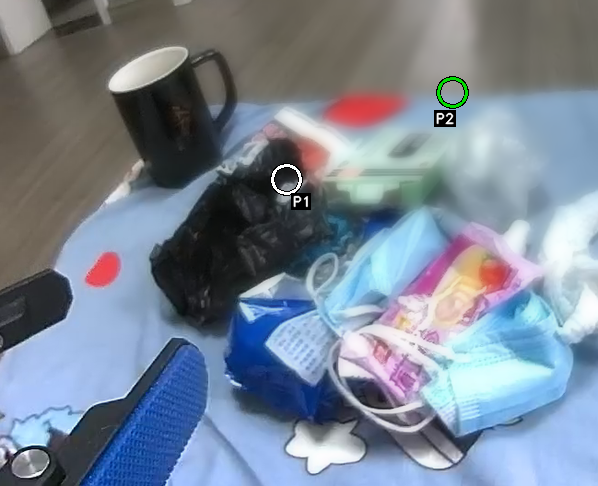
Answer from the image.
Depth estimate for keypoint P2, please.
It's 97.8 cm away.

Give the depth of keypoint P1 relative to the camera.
Depth: 38.6 cm.

